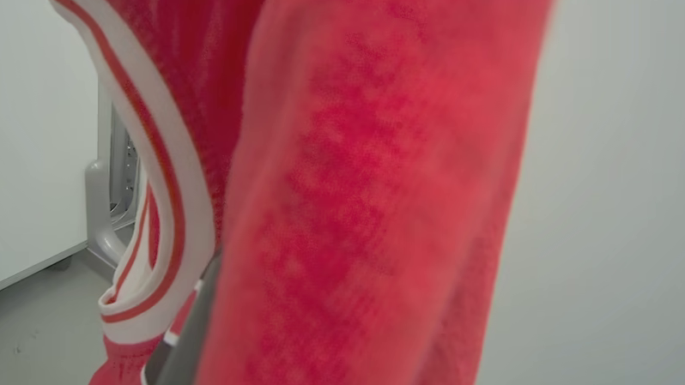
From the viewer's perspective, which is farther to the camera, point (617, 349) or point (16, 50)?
point (617, 349)

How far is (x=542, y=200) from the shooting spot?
55.1cm

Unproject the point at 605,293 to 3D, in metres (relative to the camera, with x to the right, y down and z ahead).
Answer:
(0.309, 0.120, 0.556)

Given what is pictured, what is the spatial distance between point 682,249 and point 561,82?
8.70 inches

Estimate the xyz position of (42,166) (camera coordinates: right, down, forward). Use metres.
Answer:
(-0.456, -0.039, 0.567)

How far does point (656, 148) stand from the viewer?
0.49 metres

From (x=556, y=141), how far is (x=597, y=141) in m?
0.04

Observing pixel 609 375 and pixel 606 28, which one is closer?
pixel 606 28

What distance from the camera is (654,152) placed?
494 millimetres

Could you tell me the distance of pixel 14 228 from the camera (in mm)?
560

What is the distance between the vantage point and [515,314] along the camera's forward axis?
60.8 cm

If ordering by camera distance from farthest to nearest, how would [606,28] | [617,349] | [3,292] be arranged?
[3,292]
[617,349]
[606,28]

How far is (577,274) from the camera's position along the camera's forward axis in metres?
0.56

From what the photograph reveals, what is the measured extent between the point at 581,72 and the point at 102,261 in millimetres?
822

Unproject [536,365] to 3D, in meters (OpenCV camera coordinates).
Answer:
(0.257, 0.233, 0.618)

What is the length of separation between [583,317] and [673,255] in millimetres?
122

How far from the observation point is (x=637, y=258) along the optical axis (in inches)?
20.95

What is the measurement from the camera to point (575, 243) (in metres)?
0.55

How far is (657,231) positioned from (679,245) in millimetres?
25

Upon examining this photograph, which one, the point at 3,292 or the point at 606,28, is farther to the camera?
the point at 3,292

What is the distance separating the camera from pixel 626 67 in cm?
47.9

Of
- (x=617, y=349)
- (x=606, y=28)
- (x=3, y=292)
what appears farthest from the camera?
(x=3, y=292)

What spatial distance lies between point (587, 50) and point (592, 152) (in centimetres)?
11.2
